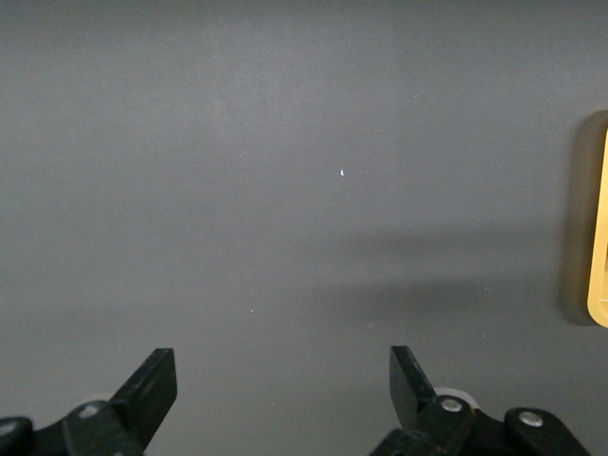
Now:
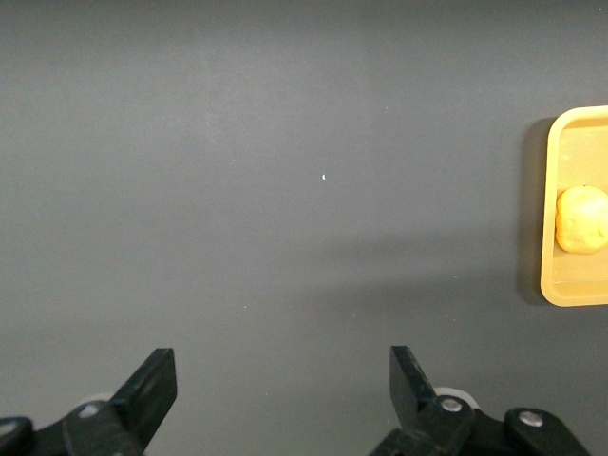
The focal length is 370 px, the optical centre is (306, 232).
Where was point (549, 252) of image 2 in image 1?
[600, 265]
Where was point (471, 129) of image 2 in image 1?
[513, 122]
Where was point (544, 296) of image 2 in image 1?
[591, 315]
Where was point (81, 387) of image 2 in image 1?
[81, 385]
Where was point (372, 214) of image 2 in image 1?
[395, 215]
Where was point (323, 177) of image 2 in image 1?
[341, 172]
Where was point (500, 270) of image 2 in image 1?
[539, 283]
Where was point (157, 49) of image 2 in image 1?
[164, 29]
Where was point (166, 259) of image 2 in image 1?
[170, 257]
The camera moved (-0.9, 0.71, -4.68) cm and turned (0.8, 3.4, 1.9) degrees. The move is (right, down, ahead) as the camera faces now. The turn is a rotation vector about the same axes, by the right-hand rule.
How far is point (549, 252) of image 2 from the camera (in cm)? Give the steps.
Match in image 1: (600, 265)
Lens distortion: small
Corrected for the turn = (600, 265) rotated by (-0.8, -3.4, -1.9) degrees = (567, 260)
Shift in x = 567 - 549 = 18 px
Pixels from centre = 567 - 306 = 261 px
Depth = (focal length * move right - pixels from centre * move ahead) / shift = (370 * (-0.9) - 261 * (-4.68)) / 18 = (-333 - (-1221.48)) / 18 = 888.48 / 18 = 49.4 cm
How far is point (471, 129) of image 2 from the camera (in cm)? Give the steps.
Match in image 1: (513, 122)
Lens distortion: small
Corrected for the turn = (513, 122) rotated by (-0.8, -3.4, -1.9) degrees = (481, 125)
Shift in x = 481 - 471 = 10 px
Pixels from centre = 481 - 306 = 175 px
Depth = (focal length * move right - pixels from centre * move ahead) / shift = (370 * (-0.9) - 175 * (-4.68)) / 10 = (-333 - (-819)) / 10 = 486 / 10 = 48.6 cm
